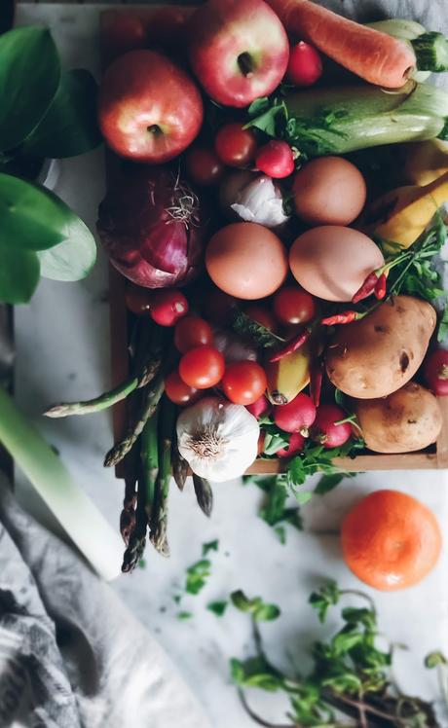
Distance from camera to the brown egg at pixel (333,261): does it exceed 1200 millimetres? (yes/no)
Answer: no
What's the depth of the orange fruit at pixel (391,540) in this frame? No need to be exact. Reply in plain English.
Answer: The distance from the camera to the orange fruit at pixel (391,540) is 767 millimetres.
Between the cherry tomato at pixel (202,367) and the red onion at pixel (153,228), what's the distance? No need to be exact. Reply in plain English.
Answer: The actual distance between the cherry tomato at pixel (202,367) and the red onion at pixel (153,228) is close to 90 millimetres.
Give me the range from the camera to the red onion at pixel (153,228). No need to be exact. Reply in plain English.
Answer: From where the picture was taken, the red onion at pixel (153,228) is about 677 millimetres away.
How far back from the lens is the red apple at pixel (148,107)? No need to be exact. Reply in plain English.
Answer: In camera coordinates, the red apple at pixel (148,107) has a depth of 661 millimetres.
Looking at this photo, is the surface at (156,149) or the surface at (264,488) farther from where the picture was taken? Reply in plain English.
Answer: As for the surface at (156,149) and the surface at (264,488), the farther away is the surface at (264,488).
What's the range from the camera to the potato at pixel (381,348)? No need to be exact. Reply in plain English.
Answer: The camera sees the potato at pixel (381,348) at a depth of 664 millimetres.
